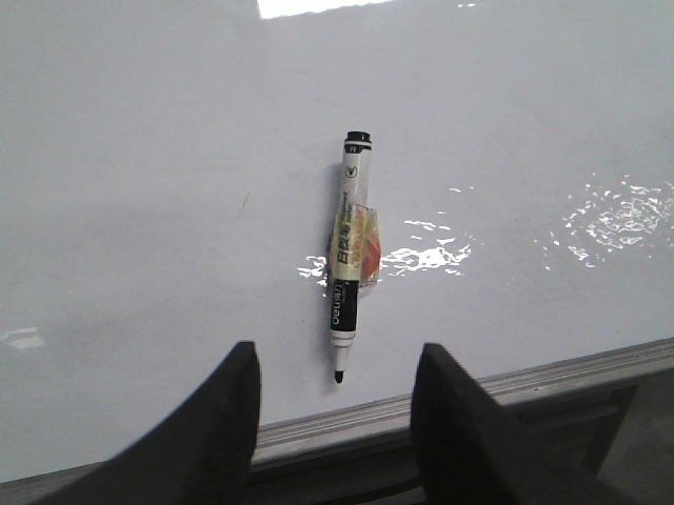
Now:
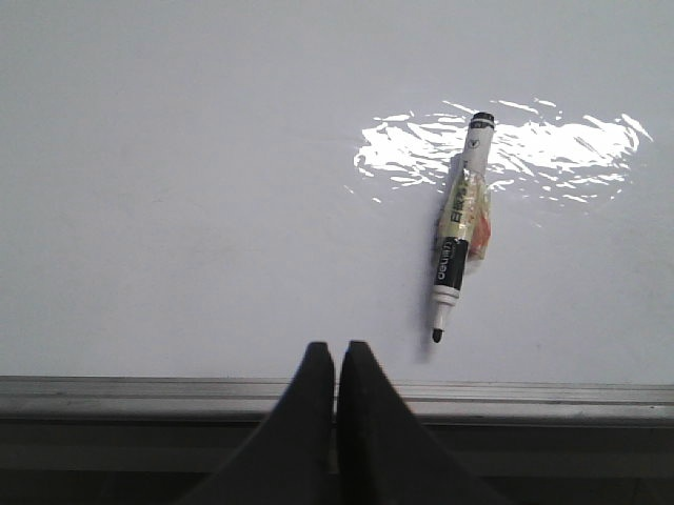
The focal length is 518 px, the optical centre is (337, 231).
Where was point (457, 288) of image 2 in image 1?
[352, 330]
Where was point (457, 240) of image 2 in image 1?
[347, 282]
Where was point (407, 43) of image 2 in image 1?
[264, 32]
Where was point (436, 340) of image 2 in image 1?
[338, 380]
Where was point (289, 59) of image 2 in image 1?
[126, 76]
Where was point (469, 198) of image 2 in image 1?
[353, 236]
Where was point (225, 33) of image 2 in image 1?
[38, 52]
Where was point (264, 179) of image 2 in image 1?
[132, 236]
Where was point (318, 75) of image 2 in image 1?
[167, 92]
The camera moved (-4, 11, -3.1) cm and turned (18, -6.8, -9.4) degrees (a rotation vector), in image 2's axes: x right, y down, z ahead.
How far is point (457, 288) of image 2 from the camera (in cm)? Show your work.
Same point in image 1: (352, 330)
Lens distortion: small
Corrected for the turn = (352, 330) rotated by (-18, 6.8, 9.4) degrees = (387, 524)
Parallax in y = 524 - 288 = 236 px
Pixels from centre = 524 - 231 = 293 px
Depth = (focal length * move down - pixels from centre * move ahead) / parallax = (518 * 11 - 293 * (-3.1)) / 236 = (5698 - (-908.3)) / 236 = 6606.3 / 236 = 28.0 cm
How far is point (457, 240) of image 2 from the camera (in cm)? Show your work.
Same point in image 1: (347, 282)
Lens distortion: small
Corrected for the turn = (347, 282) rotated by (-18, 6.8, 9.4) degrees = (389, 465)
Parallax in y = 465 - 240 = 225 px
Pixels from centre = 465 - 231 = 234 px
Depth = (focal length * move down - pixels from centre * move ahead) / parallax = (518 * 11 - 234 * (-3.1)) / 225 = (5698 - (-725.4)) / 225 = 6423.4 / 225 = 28.5 cm
